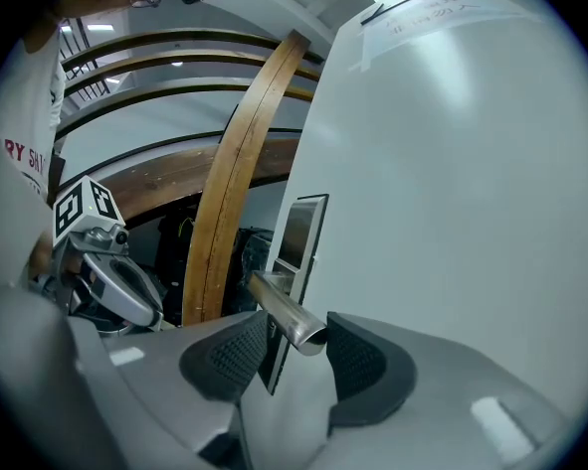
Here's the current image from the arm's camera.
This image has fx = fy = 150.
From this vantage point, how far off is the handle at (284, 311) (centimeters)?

Its depth is about 10 cm.

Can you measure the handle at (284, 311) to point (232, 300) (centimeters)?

The distance is about 122 cm.

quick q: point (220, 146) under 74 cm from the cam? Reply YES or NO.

YES

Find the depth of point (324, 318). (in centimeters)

It's 15 cm away.

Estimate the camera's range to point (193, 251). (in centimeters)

About 47 cm from the camera.

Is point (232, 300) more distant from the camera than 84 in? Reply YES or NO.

NO

